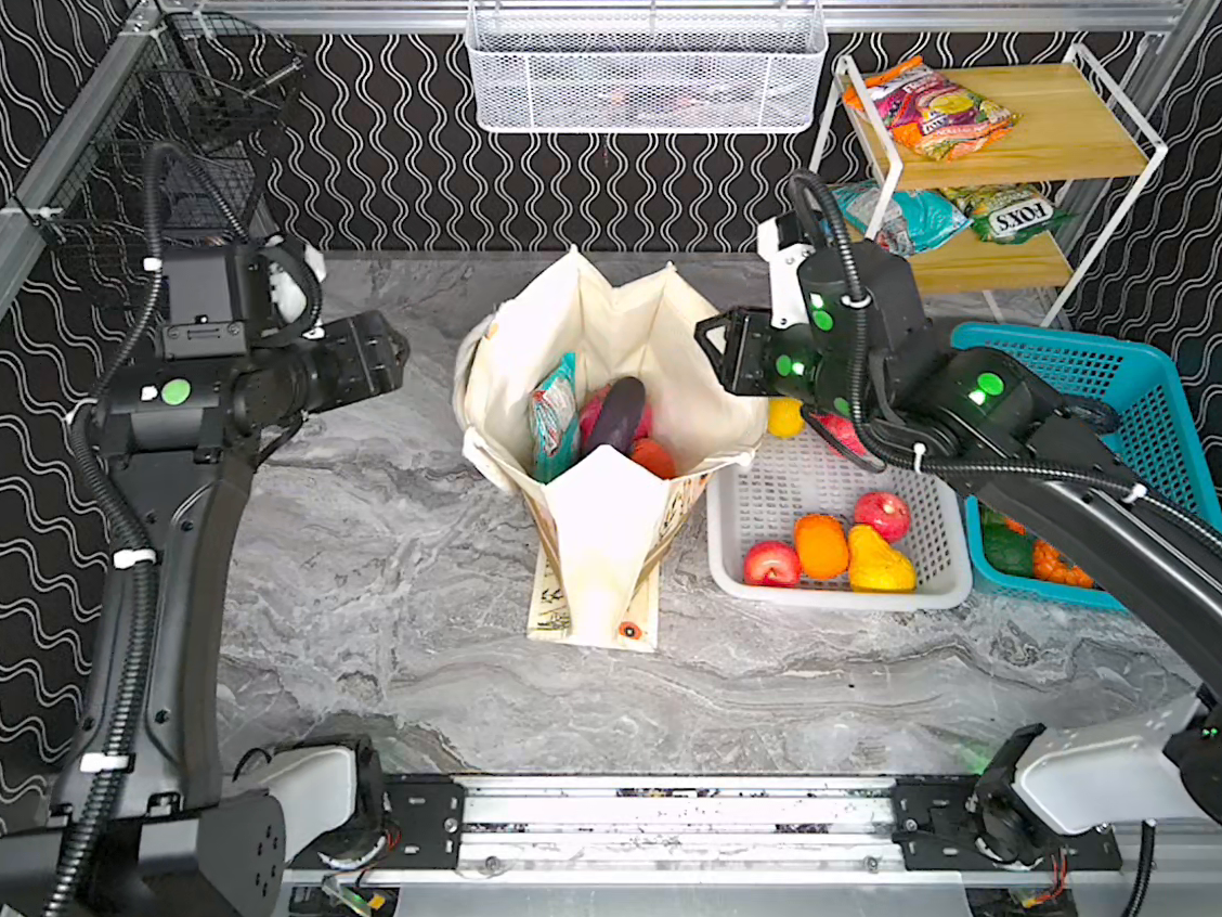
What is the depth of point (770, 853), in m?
0.751
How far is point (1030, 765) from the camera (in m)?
0.646
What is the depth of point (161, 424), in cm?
45.5
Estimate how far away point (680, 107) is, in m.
0.912
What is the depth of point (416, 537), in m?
0.946
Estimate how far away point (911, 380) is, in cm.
51.7
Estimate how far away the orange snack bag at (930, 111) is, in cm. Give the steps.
True size ~ 14.9 cm
Opposite edges: (869, 78), (991, 144)
Apparent size = sqrt((991 - 869)**2 + (144 - 78)**2) = 139 px
Focal length ~ 810 px
Distance from the camera = focal length * true size / apparent size = 810 * 14.9 / 139 = 86.8 cm
